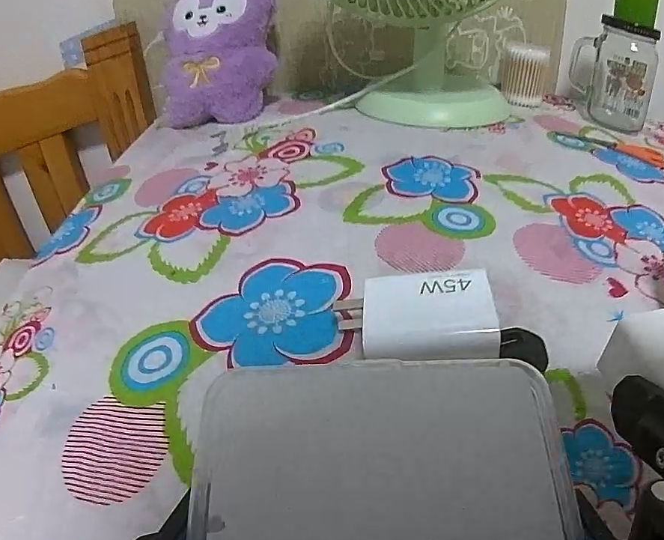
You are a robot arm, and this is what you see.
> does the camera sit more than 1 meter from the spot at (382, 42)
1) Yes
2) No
2
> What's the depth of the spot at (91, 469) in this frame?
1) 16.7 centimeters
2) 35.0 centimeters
1
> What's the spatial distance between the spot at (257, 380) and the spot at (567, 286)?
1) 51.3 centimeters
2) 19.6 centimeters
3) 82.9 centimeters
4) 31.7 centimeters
2
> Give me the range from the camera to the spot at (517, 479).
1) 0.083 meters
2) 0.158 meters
1
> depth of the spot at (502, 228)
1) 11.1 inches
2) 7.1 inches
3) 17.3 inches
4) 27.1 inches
1
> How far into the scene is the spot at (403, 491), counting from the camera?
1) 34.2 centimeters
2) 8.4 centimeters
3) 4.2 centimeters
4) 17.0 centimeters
2
